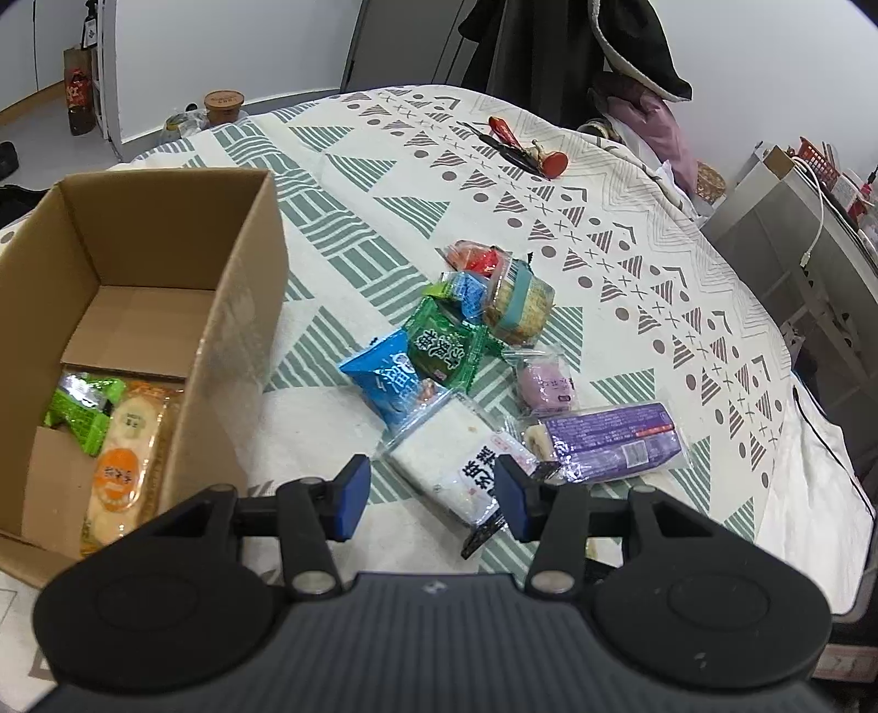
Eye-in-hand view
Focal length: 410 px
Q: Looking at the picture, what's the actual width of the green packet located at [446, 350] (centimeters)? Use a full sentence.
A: The width of the green packet located at [446, 350] is 3.8 cm.
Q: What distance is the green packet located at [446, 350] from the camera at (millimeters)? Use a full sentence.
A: The green packet located at [446, 350] has a depth from the camera of 244 mm.
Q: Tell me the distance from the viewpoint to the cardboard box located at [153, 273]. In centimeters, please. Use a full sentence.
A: Relative to the camera, the cardboard box located at [153, 273] sits at a depth of 22.0 cm.
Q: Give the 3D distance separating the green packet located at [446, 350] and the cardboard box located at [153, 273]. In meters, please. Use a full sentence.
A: The real-world distance between the green packet located at [446, 350] and the cardboard box located at [153, 273] is approximately 0.202 m.
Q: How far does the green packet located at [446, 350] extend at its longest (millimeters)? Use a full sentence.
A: The actual length of the green packet located at [446, 350] is close to 54 mm.
